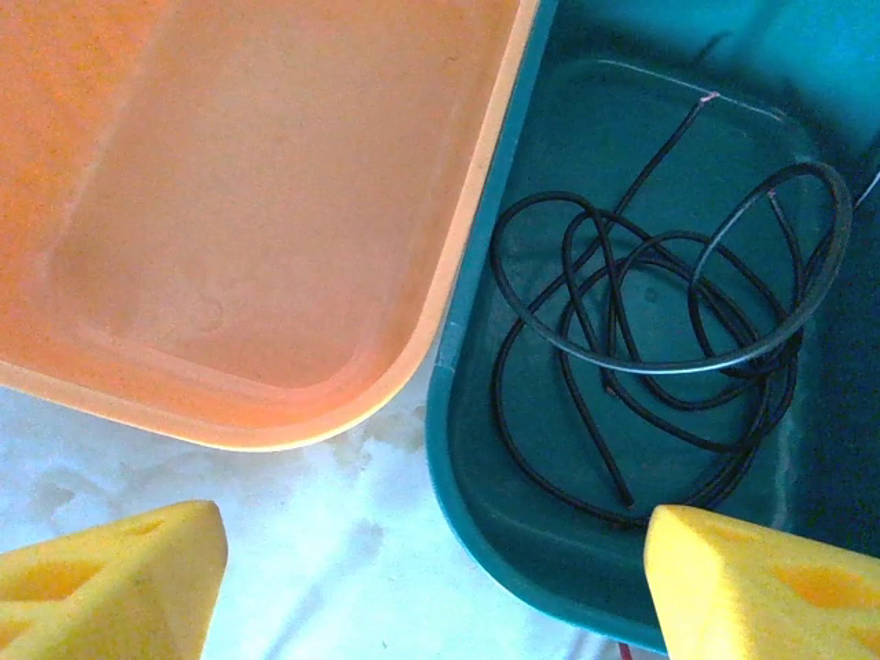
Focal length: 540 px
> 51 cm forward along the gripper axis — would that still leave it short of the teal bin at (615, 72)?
no
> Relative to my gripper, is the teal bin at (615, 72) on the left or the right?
right
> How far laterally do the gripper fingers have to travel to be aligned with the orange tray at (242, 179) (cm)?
left by 7.7
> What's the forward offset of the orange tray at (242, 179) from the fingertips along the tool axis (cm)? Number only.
15.2
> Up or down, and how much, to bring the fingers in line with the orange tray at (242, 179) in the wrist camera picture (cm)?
up by 3.3
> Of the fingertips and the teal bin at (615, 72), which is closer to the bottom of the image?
the fingertips
